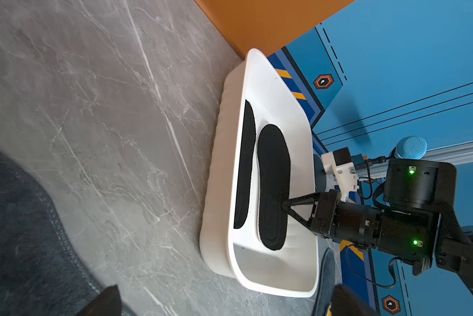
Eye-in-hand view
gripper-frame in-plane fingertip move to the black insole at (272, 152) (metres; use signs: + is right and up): [+0.094, -0.083]
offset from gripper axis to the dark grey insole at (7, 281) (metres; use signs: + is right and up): [-0.156, -0.046]
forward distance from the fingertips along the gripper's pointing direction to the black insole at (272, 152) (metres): 0.365
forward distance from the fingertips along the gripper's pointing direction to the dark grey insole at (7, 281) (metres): 0.043
